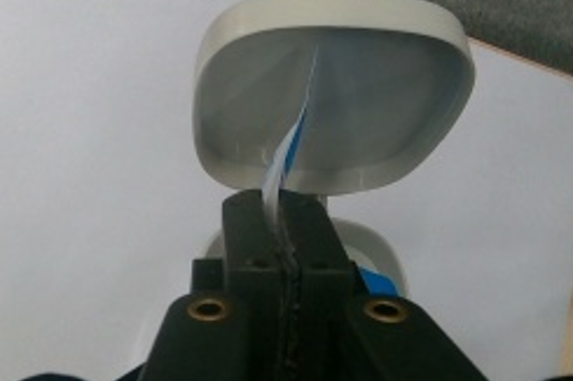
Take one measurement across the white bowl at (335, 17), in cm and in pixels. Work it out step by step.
Physical span ≈ 7.3 cm
Edge pixels: (194, 81), (467, 101)
Apparent span = √((467 - 194)² + (101 - 81)²) = 274 px
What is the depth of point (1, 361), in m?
0.26
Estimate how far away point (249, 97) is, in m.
0.14
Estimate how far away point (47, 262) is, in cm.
27.6
